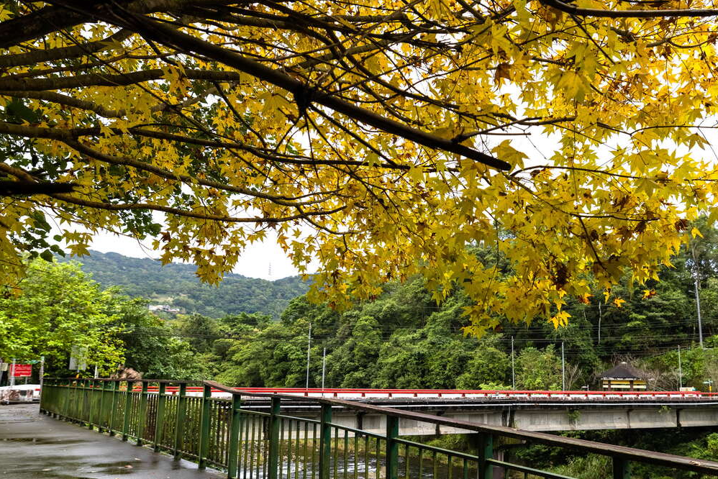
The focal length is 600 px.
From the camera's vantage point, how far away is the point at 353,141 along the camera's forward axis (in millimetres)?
6166

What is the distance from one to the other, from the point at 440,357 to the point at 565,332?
11.1 meters

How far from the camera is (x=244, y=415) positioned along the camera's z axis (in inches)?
294

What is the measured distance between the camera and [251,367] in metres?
57.4

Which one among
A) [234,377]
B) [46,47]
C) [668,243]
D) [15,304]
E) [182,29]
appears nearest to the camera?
[668,243]

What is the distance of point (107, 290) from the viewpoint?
28340 millimetres

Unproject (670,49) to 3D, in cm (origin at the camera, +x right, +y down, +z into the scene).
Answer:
(193, -118, 350)

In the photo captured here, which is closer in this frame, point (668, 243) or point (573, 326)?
point (668, 243)

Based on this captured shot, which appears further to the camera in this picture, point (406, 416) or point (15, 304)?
point (15, 304)

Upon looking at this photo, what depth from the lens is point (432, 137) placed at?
2686 millimetres

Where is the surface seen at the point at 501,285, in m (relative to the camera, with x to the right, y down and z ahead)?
(1.09, 0.35, 4.40)

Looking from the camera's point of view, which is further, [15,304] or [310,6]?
[15,304]

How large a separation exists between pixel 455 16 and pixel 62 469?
845cm

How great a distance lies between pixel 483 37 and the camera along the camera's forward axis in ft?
9.47

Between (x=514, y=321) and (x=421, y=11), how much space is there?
2347 millimetres

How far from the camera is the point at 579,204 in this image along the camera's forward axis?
3966 millimetres

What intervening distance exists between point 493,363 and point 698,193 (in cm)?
4207

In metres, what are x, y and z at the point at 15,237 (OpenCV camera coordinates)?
(-3.55, -0.02, 6.75)

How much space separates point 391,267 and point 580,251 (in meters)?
2.42

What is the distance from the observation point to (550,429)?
1052 inches

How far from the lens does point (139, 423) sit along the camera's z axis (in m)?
11.3

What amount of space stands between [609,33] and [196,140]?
2.53 metres

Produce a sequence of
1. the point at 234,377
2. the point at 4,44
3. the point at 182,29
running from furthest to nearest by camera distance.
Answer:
the point at 234,377
the point at 182,29
the point at 4,44
